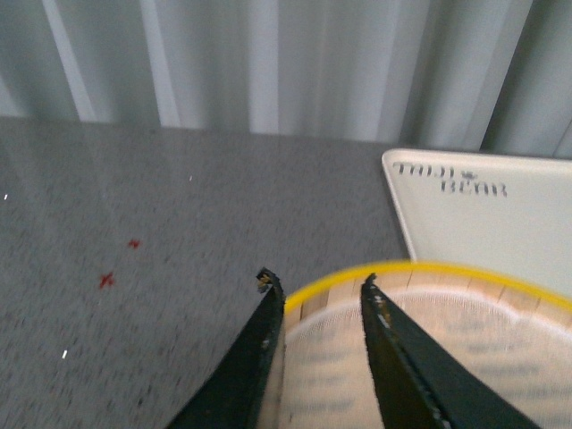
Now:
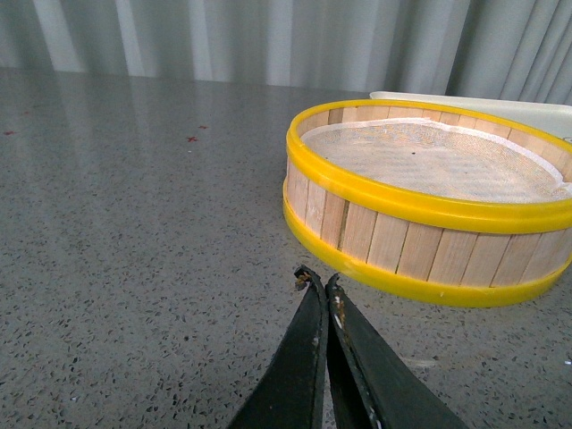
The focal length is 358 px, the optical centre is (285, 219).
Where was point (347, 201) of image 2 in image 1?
out of view
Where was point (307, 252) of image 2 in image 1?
out of view
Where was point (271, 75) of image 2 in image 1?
[254, 121]
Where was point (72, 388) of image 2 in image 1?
out of view
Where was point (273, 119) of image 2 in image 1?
[243, 212]
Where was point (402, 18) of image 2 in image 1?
[427, 48]
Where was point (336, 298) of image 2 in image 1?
on the gripper
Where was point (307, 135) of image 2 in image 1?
hidden
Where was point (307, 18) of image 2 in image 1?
[299, 49]
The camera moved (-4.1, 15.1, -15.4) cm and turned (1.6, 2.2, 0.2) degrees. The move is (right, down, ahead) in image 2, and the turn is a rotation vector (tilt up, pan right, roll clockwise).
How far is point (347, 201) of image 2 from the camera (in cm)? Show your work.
Match in image 1: out of view, so can't triangulate
Depth by eye ≈ 20.8 cm
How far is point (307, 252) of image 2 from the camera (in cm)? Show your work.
Match in image 1: out of view, so can't triangulate
Depth by eye ≈ 24.9 cm
